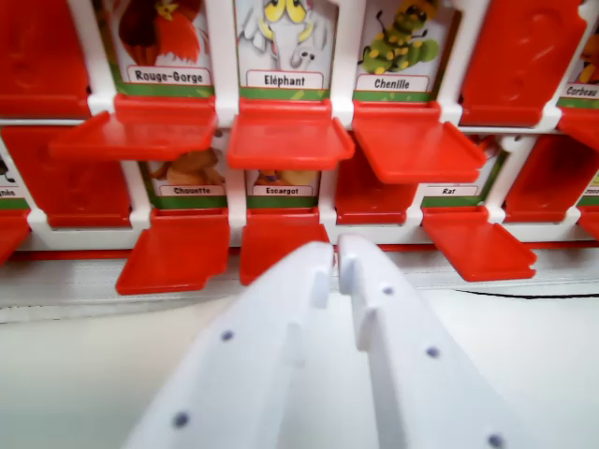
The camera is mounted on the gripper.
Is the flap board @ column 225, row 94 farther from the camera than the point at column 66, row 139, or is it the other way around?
the flap board @ column 225, row 94
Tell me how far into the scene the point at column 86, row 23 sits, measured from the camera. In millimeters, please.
~77 mm
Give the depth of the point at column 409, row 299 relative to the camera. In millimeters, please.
~71 mm
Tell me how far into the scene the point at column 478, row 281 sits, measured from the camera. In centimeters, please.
~9.8 cm
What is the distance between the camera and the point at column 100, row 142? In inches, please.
~2.6 in
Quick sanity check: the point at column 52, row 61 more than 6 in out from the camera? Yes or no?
no
